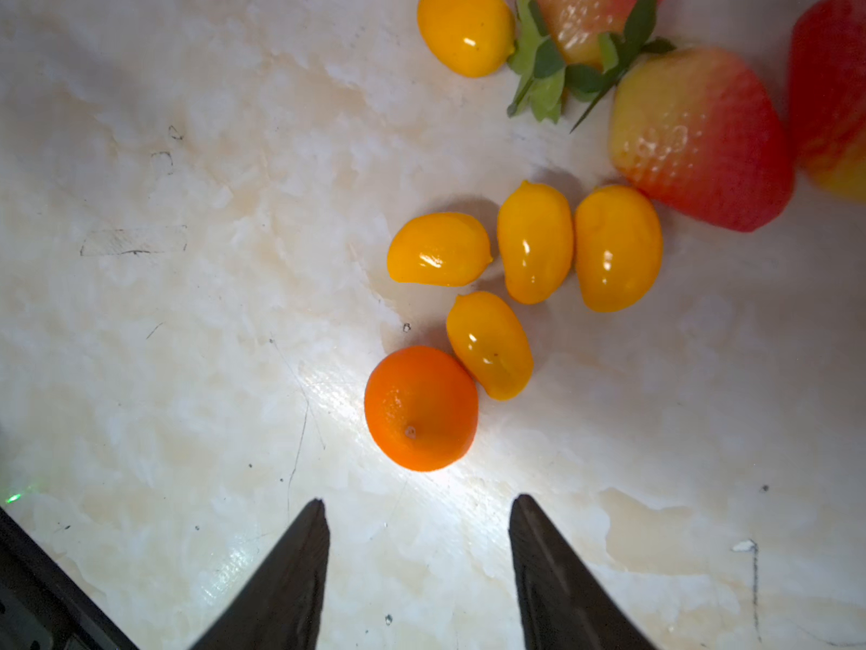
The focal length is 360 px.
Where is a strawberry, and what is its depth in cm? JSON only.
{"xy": [698, 136], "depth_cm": 10.2}
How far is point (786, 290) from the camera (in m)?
0.123
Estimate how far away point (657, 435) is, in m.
0.134
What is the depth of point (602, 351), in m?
0.137
